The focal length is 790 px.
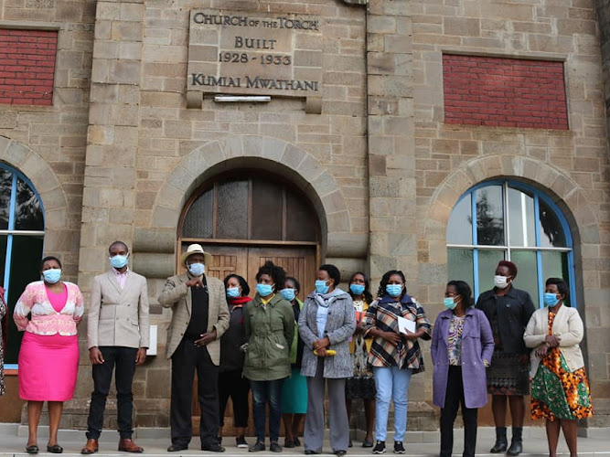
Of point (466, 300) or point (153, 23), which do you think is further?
point (153, 23)

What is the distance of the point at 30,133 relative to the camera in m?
10.8

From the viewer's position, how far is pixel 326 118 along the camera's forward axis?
35.6 ft

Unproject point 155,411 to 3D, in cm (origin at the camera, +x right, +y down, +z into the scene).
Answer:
(-185, 228, 982)

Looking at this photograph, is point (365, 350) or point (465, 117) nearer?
point (365, 350)

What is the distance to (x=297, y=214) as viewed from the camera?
11.2 meters

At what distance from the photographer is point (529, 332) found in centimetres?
850

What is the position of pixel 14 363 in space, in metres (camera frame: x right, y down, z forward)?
(-3.84, 1.78, 10.40)

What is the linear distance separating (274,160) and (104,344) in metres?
3.75

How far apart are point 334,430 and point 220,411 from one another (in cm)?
148

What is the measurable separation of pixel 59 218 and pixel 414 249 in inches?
186

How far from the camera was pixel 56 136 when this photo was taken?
10799 mm

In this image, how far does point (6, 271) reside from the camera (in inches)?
416

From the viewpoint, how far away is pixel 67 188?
1063cm

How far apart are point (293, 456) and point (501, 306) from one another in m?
2.90

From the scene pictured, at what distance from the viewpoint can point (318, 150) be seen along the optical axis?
10736 millimetres

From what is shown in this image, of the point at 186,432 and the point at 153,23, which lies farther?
the point at 153,23

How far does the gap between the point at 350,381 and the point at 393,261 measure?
200 centimetres

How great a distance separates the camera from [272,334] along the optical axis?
8.47 meters

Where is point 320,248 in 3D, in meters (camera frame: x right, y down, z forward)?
(0.22, 0.27, 10.98)

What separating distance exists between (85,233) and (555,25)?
7.64 metres
